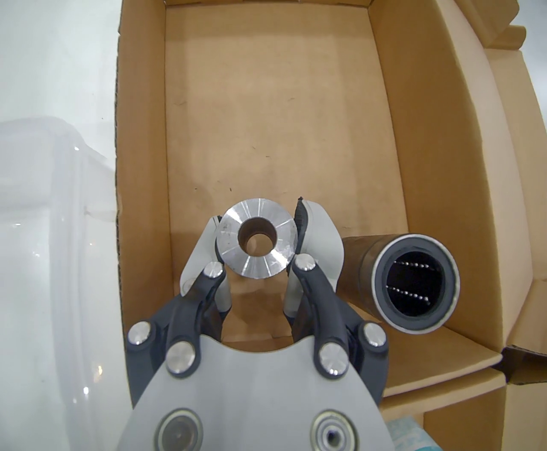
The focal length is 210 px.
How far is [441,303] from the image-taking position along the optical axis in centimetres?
10.1

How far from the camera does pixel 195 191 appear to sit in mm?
167

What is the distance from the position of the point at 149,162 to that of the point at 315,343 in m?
0.142

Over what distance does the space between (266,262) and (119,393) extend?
0.577 ft

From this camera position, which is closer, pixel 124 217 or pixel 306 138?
pixel 124 217

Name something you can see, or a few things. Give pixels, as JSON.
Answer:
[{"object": "silver metal bushing", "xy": [255, 242]}, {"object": "dark linear bearing", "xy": [411, 284]}]

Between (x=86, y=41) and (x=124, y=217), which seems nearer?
(x=124, y=217)

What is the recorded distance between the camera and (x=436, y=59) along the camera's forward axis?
0.136 metres

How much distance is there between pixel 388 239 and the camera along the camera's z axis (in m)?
0.108

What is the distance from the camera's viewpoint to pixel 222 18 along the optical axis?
18.2 cm

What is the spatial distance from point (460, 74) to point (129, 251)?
0.231 metres

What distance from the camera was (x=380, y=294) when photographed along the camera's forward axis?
10.0cm

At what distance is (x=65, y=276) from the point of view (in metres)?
0.158

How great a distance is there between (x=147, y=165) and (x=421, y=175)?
206 millimetres

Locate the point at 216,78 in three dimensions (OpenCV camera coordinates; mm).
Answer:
(-44, -122, 177)

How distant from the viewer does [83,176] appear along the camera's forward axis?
0.525 feet

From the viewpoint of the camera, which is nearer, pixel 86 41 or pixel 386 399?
pixel 386 399

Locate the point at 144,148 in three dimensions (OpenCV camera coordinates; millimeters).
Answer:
(-79, -44, 131)
